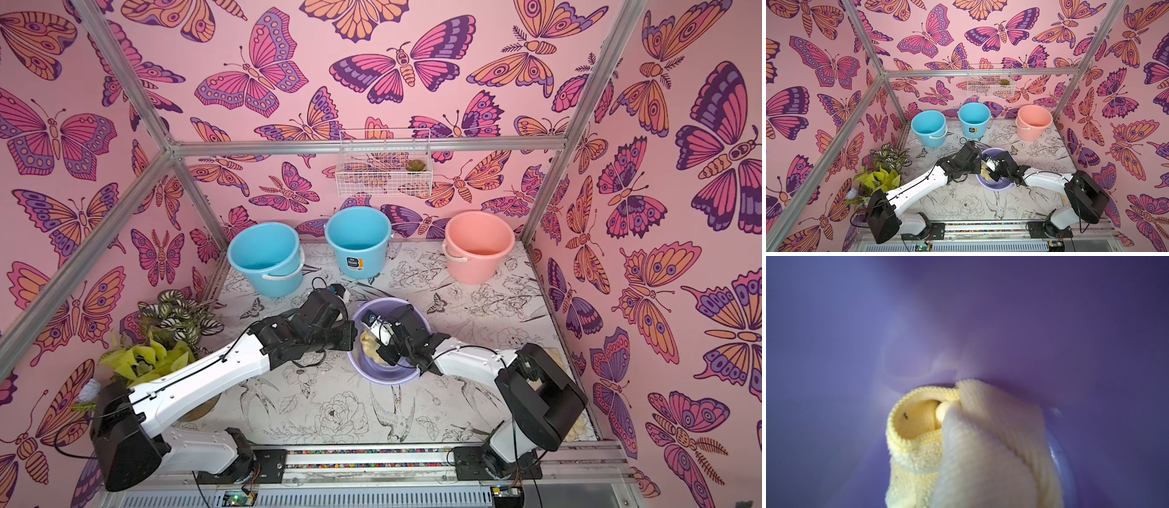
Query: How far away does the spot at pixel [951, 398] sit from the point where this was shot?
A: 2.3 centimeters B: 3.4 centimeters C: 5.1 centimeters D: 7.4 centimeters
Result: D
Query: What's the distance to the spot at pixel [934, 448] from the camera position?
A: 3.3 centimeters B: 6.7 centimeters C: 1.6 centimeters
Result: B
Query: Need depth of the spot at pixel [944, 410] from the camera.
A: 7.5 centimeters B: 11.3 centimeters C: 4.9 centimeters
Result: A
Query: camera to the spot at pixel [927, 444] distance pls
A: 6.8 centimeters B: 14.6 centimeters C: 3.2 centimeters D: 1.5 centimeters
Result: A
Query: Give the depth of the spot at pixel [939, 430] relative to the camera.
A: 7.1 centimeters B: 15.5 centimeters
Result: A
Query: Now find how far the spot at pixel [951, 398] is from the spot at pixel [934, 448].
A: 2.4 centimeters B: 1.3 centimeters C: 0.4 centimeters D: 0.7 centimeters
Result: A
